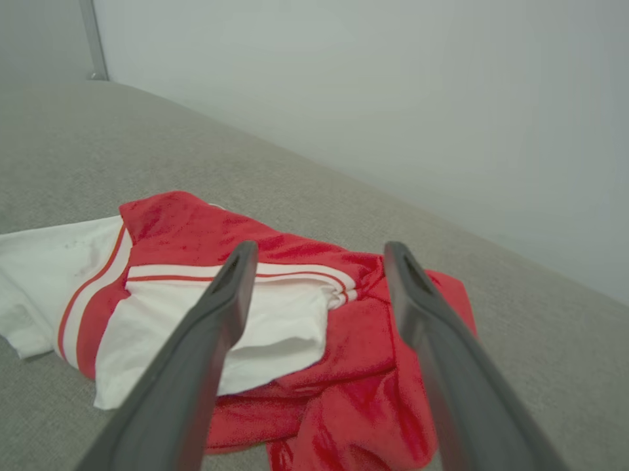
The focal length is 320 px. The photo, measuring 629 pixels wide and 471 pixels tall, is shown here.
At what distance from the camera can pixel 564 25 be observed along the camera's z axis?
385 mm

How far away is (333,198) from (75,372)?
0.954 ft

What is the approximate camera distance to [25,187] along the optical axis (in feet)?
0.981

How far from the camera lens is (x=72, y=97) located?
1.574 feet

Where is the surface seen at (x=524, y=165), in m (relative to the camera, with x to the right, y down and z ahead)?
(0.325, -0.109, 0.486)

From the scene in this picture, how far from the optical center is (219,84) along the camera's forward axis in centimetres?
67.0

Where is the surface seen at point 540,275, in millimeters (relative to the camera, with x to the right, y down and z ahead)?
(254, 45, 353)

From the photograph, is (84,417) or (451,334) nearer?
(451,334)

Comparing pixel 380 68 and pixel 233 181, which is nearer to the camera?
pixel 233 181

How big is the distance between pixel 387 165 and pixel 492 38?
0.794 ft

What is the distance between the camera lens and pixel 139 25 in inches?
27.16

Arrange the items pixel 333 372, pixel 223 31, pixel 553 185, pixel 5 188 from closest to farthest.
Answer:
1. pixel 333 372
2. pixel 5 188
3. pixel 553 185
4. pixel 223 31

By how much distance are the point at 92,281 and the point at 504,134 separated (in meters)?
0.547

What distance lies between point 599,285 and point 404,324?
637 millimetres

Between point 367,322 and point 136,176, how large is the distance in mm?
298

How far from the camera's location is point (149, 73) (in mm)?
748

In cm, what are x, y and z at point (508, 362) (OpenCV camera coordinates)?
(15.3, 10.1, 24.9)

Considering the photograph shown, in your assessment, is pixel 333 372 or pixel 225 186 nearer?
pixel 333 372

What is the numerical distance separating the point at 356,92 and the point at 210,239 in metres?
0.428

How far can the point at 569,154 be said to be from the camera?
1.483ft

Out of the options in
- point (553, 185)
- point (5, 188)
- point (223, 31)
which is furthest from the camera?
point (223, 31)

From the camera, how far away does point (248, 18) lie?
1.864 ft

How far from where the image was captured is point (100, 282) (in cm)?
22.0
